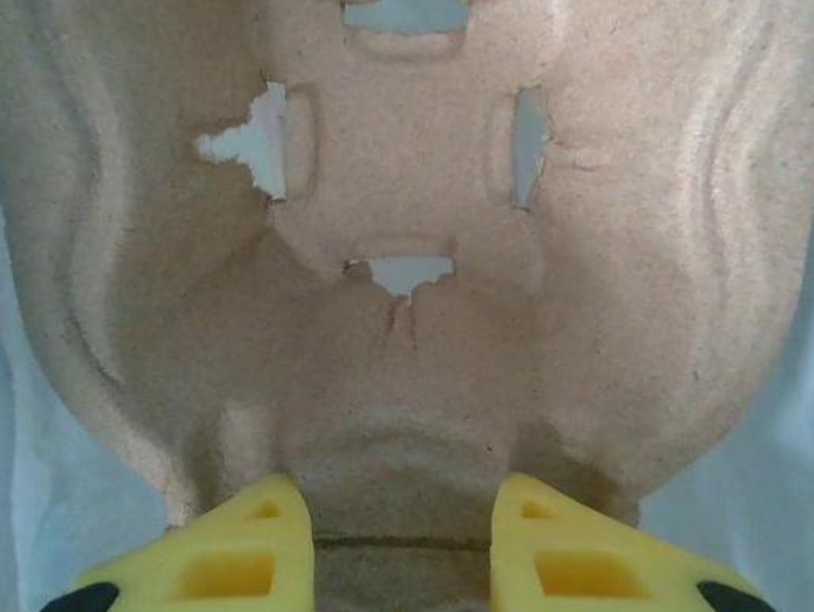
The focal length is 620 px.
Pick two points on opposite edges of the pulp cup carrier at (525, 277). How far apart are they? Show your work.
Actual span ≈ 9.9 cm
Endpoints: (15, 277), (802, 277)
Apparent span = 802 − 15 = 787 px
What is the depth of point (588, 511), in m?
0.078
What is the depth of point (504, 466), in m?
0.087
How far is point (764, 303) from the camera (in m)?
0.078
